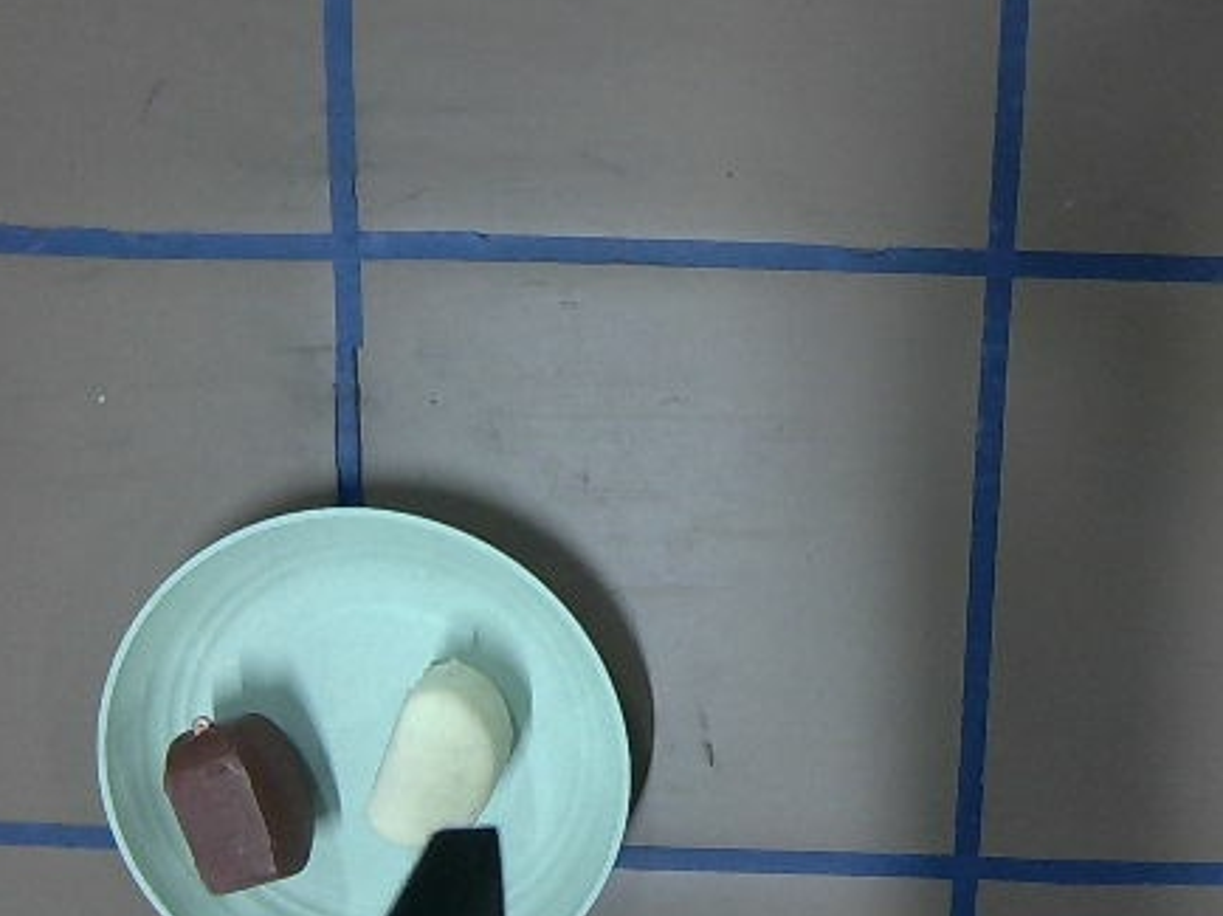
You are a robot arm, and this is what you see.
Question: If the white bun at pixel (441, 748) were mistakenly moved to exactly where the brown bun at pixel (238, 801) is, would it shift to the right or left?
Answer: left

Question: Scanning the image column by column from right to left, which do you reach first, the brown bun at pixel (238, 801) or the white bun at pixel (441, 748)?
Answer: the white bun

